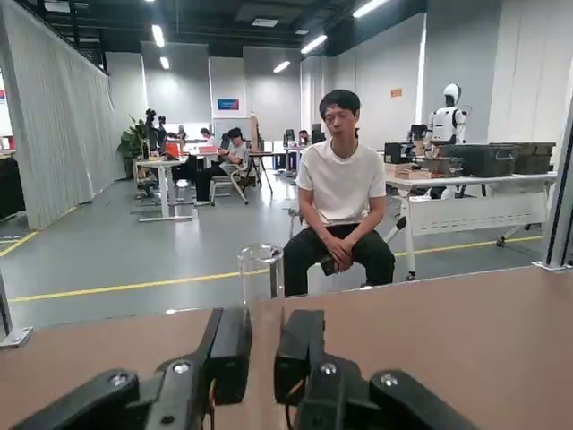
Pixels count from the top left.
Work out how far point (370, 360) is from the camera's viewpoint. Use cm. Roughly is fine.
roughly 49 centimeters
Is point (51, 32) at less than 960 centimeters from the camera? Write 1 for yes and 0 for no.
1
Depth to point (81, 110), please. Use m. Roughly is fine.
roughly 5.26 meters
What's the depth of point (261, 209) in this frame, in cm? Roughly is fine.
roughly 491 centimeters
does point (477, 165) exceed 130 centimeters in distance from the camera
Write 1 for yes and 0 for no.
1
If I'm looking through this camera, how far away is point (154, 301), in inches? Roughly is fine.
roughly 91 inches
